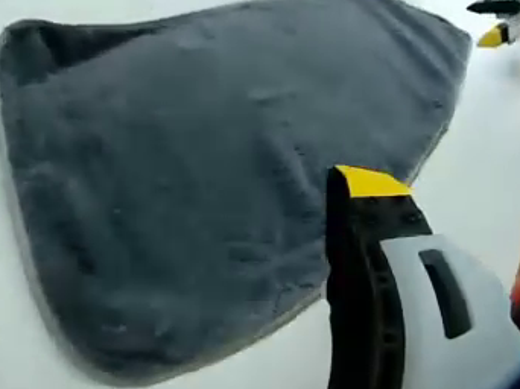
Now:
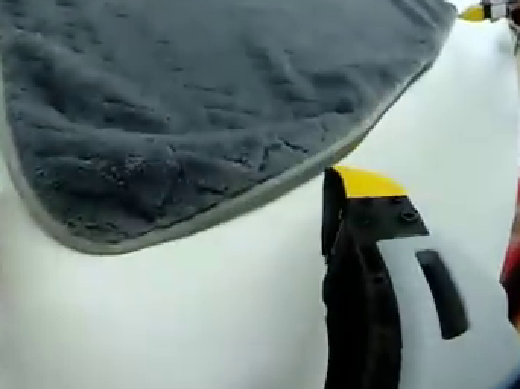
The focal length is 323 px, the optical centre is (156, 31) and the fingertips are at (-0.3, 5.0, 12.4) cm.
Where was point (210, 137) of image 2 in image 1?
[225, 278]
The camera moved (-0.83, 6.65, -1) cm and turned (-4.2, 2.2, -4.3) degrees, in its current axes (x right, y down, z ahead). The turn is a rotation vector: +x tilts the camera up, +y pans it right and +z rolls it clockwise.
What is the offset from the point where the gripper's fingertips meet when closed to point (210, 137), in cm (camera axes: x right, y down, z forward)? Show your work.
In image 1: (225, 278)
Lens distortion: too large to triangulate
Estimated depth ≈ 15.0 cm
Right of the camera ≈ 2.7 cm
Down from the camera ≈ 5.2 cm
From the fingertips = (right, down, depth) − fingertips = (2.7, 5.2, 15.0) − (-0.3, 5.0, 12.4) = (3.0, 0.2, 2.6) cm
Is that point where the fingertips would close? no
